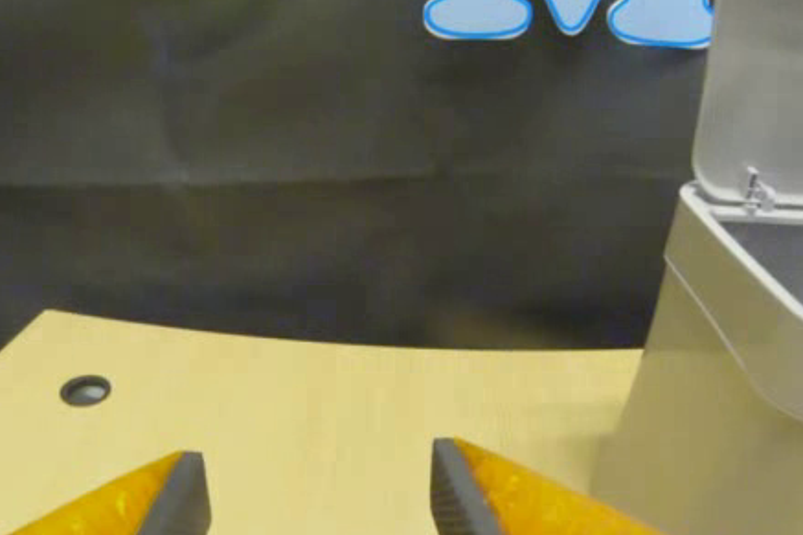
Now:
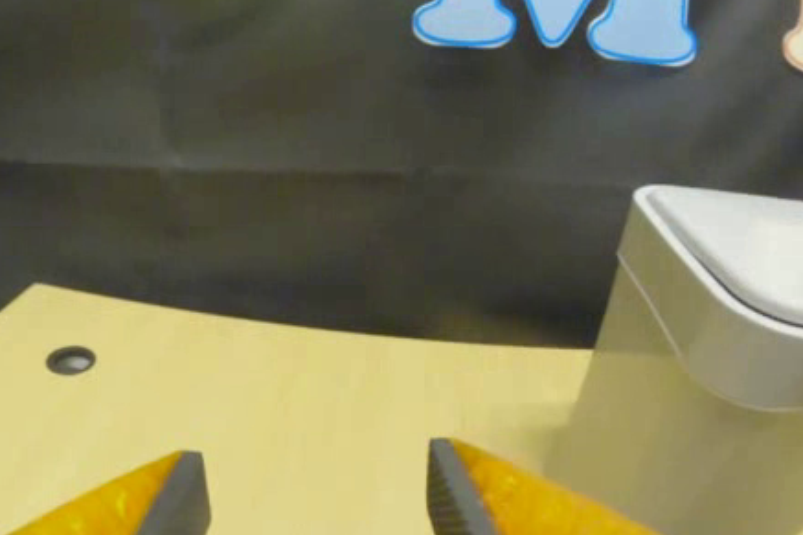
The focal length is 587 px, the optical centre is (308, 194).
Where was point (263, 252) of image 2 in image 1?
[282, 266]
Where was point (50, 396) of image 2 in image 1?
[68, 426]
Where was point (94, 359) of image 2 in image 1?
[110, 387]
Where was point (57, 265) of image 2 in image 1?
[68, 290]
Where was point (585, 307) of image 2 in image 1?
[629, 308]
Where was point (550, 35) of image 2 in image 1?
[568, 22]
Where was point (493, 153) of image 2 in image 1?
[517, 150]
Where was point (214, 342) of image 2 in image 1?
[236, 365]
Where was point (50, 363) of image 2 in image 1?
[65, 393]
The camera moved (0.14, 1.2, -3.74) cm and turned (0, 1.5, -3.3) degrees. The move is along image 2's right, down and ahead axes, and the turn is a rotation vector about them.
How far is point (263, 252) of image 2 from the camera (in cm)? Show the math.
In image 1: (282, 266)
Lens distortion: too large to triangulate
Estimated depth ≈ 75.0 cm
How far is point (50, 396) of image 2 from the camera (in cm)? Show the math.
In image 1: (68, 426)
Lens distortion: too large to triangulate
Estimated depth ≈ 51.0 cm
